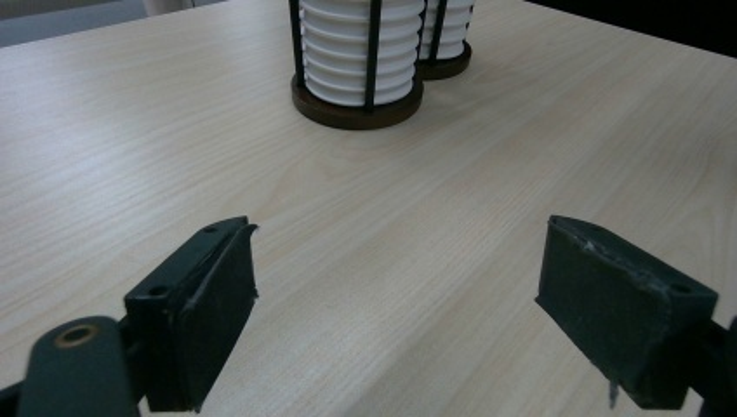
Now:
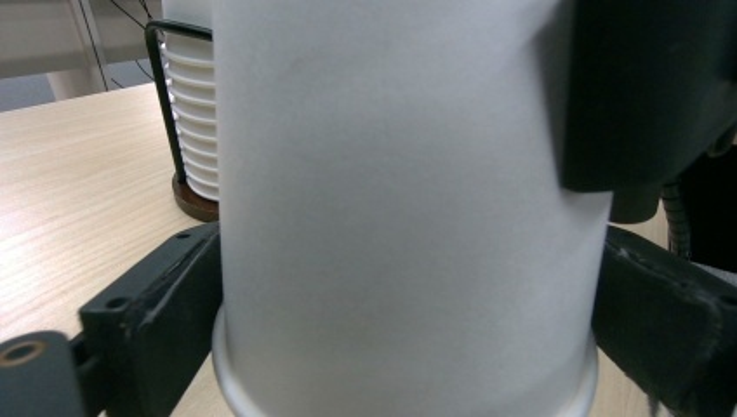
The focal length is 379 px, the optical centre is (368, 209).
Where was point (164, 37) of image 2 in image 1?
out of view
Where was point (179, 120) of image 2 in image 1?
[307, 17]
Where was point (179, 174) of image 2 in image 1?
[298, 79]
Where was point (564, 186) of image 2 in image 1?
out of view
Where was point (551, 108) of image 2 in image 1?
out of view
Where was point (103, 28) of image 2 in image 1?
out of view
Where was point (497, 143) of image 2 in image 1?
out of view
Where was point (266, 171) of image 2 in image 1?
out of view
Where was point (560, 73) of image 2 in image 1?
out of view
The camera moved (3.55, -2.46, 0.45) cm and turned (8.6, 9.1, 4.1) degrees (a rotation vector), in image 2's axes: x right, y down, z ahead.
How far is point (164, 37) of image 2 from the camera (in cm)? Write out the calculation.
In image 1: out of view, so can't triangulate
Estimated depth ≈ 21.8 cm
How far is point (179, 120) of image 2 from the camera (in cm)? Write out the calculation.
In image 1: (307, 17)
Lens distortion: small
With the camera's turn undone = (307, 17) rotated by (-8.6, -9.1, -4.1) degrees = (237, 85)
Disparity in x = 237 − 179 = 58 px
Pixels from centre = 237 − 368 = -131 px
Depth = (focal length × move right − pixels from centre × move ahead) / disparity = (379 × 3.55 − (-131) × 0.45) / 58 = (1345.45 − (-58.95)) / 58 = 1404.4 / 58 = 24.2 cm
